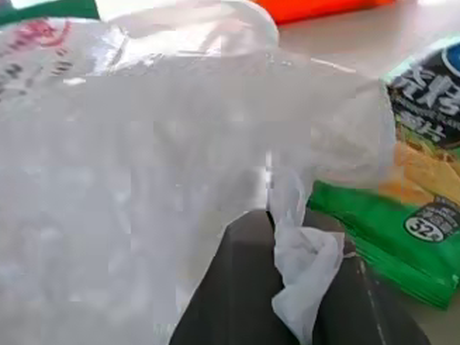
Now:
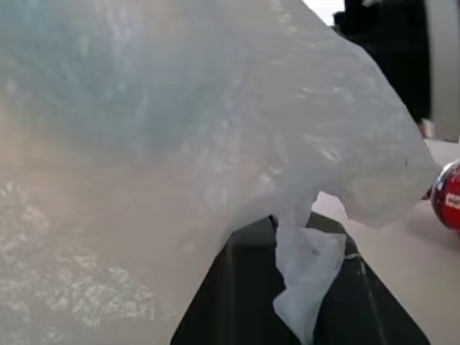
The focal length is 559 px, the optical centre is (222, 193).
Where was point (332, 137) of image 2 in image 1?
moved
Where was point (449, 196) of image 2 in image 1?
out of view
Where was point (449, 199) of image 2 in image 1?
out of view
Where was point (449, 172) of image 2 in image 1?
out of view
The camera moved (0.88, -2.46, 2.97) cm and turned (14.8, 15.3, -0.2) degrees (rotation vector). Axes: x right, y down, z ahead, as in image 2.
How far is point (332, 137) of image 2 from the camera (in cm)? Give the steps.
Same point in image 1: it moved, so can't triangulate
Depth ≈ 9.8 cm
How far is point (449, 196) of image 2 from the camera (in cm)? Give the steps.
Same point in image 1: out of view, so can't triangulate
Depth ≈ 40.4 cm
